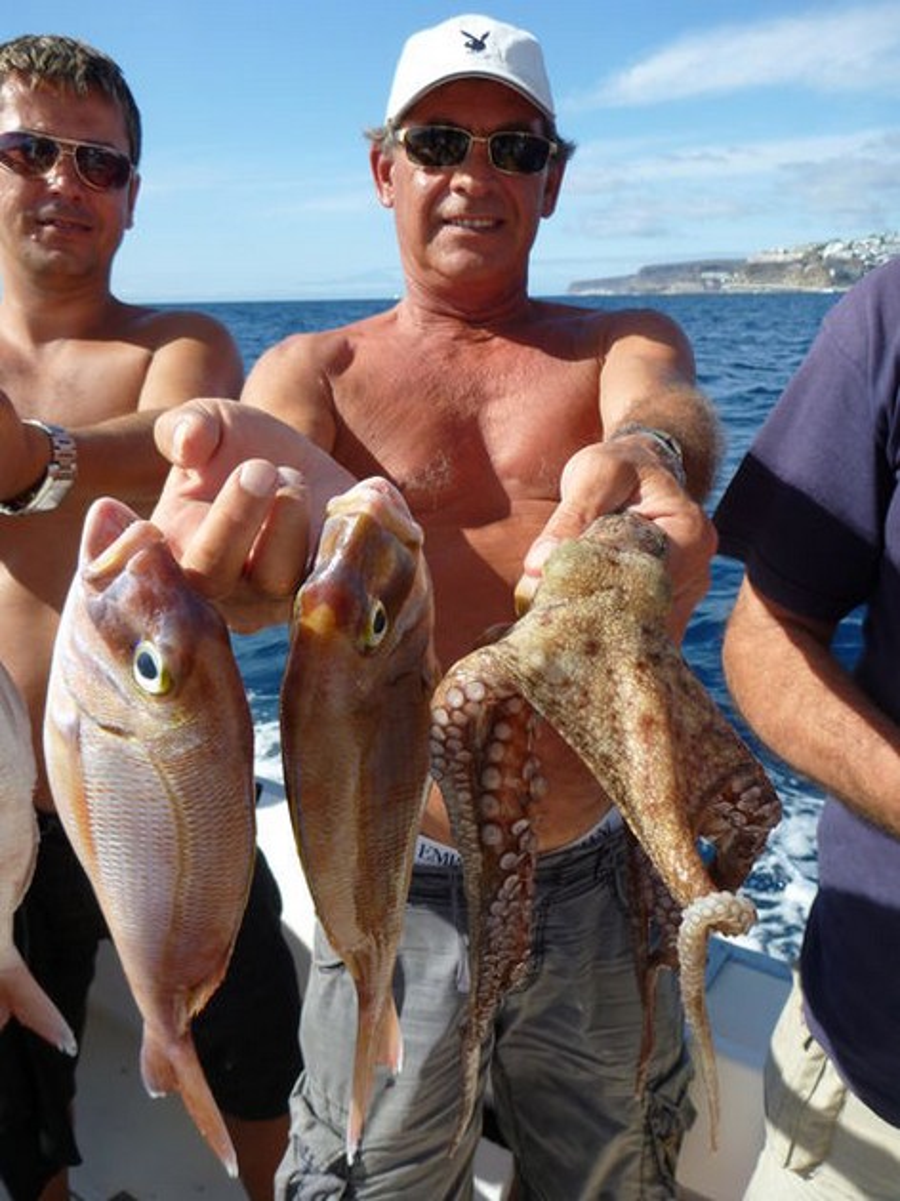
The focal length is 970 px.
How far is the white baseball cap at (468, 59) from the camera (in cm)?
90.5
